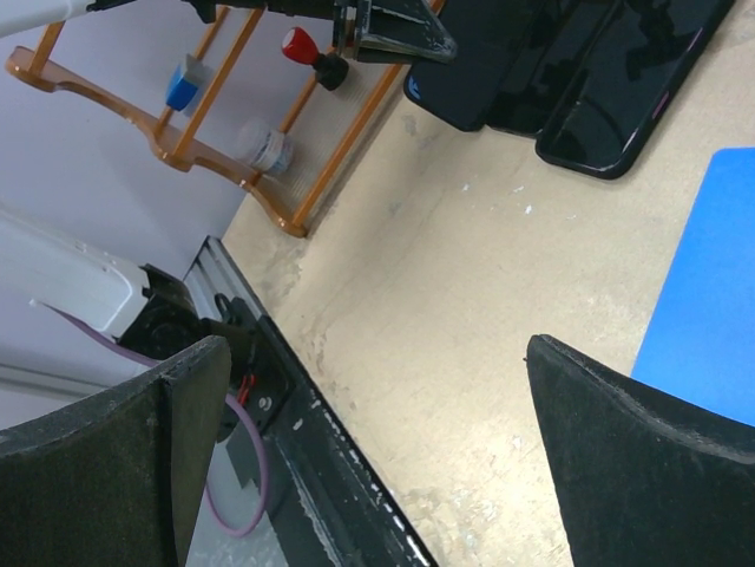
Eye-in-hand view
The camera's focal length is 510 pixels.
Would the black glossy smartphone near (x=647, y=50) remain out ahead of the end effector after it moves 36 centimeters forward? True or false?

False

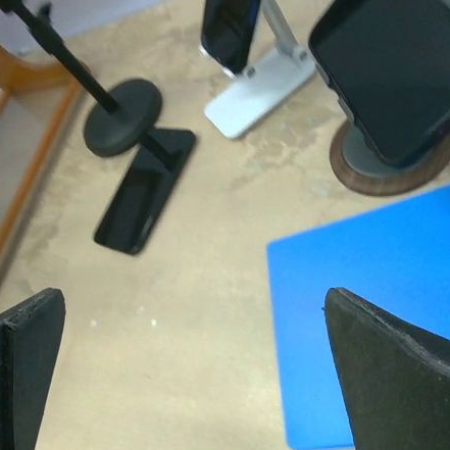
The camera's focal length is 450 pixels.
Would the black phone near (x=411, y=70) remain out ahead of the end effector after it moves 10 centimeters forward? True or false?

True

